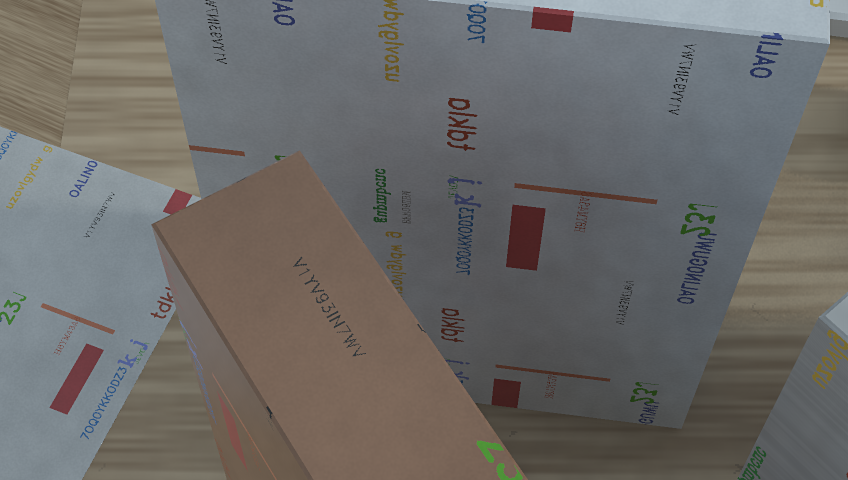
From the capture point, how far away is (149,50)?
59.0 cm

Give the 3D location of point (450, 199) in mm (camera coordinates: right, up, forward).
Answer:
(7, 11, 402)

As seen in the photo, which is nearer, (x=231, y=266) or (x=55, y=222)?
(x=231, y=266)

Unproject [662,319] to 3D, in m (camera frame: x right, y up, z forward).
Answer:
(0.071, -0.024, 0.444)

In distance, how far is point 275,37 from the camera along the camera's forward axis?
351 mm

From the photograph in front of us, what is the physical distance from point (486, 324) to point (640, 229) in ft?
0.252

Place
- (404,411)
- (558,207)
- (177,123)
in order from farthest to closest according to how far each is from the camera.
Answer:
1. (177,123)
2. (558,207)
3. (404,411)

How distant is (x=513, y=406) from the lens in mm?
512

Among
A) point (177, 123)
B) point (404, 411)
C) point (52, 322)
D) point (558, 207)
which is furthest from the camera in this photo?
point (177, 123)

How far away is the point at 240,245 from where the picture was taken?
12.49 inches

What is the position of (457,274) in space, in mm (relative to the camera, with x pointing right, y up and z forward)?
(10, -10, 437)

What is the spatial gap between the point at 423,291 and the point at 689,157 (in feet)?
0.357

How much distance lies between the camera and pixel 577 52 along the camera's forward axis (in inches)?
13.42

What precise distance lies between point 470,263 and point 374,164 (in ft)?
0.176

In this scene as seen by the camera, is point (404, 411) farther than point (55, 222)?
No

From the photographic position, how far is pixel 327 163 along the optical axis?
1.297 ft

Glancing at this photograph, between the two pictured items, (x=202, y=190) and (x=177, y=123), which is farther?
(x=177, y=123)

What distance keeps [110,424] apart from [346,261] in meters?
0.222

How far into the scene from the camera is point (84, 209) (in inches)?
21.76

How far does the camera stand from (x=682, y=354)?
462 mm

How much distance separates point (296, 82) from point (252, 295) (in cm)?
7.4

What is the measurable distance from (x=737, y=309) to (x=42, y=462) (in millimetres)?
247

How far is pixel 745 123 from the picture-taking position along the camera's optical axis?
0.355 m
